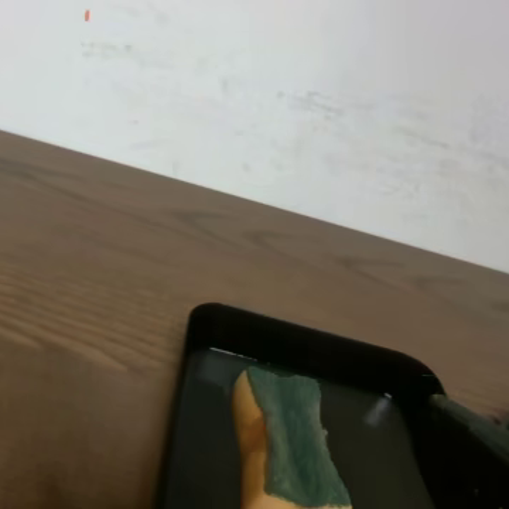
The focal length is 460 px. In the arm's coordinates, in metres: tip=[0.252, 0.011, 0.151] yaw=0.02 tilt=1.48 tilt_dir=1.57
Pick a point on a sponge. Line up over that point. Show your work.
Sponge: pixel (287, 433)
Spot straight below the gripper: below the image
Gap right in the image ≈ 0.087 m
Gap up in the image ≈ 0.108 m
Image right, in the arm's axes = (cos(yaw), sin(yaw)) = (cos(0.02), sin(0.02)) = (1.000, 0.020)
Image up, in the arm's axes = (-sin(yaw), cos(yaw)) = (-0.020, 1.000)
Move = gap right · image right + gap up · image up = 0.087 · (1.000, 0.020) + 0.108 · (-0.020, 1.000) = (0.085, 0.110) m
New position = tip + move = (0.252, 0.011) + (0.085, 0.110) = (0.337, 0.121) m
Length of the move = √(0.085² + 0.110²) = 0.139 m
Lined up to begin with (within 0.02 m)? 0.139 ≥ 0.02, so no
